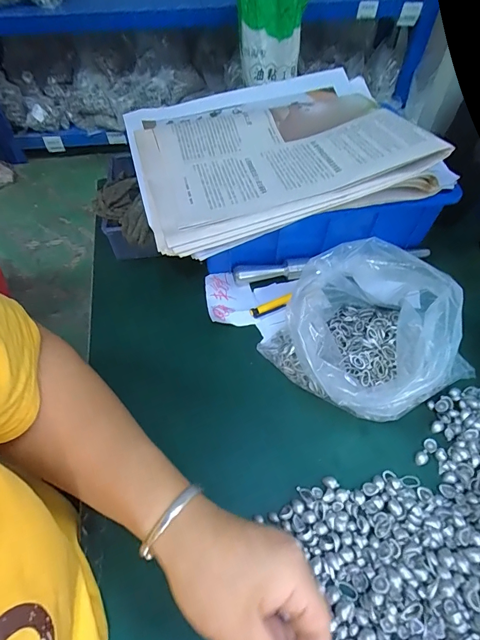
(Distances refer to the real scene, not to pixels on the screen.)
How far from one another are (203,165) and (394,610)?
1.370 feet

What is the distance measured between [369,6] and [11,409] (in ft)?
5.379

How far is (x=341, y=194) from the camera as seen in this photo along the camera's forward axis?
1.100 ft

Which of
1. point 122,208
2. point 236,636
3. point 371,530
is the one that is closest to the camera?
point 236,636

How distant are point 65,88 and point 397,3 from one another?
74.79 inches

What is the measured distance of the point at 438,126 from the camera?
43.3 centimetres

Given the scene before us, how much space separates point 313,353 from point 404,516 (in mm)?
145

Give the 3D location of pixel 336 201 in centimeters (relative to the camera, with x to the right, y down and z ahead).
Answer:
(8.8, -10.8, 33.7)

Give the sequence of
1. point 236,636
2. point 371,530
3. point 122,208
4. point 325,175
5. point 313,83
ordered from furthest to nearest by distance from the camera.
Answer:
point 313,83 > point 122,208 > point 325,175 > point 371,530 > point 236,636

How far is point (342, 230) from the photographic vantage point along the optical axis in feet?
1.360

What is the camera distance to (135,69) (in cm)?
170.2

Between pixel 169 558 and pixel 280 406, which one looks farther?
pixel 280 406

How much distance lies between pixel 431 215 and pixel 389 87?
1491mm

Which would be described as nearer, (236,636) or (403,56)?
(236,636)

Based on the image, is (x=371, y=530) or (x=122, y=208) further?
(x=122, y=208)

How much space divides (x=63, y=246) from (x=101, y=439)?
161.7 cm

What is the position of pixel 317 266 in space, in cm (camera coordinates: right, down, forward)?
(7.4, -5.1, 35.0)

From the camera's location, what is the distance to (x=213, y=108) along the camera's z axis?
17.71 inches

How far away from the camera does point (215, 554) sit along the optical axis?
20.5 centimetres

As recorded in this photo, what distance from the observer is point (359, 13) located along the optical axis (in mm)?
1279

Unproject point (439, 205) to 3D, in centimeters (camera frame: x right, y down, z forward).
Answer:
(21.5, -12.3, 39.5)

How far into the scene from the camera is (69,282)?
4.764 ft

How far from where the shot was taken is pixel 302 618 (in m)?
0.202
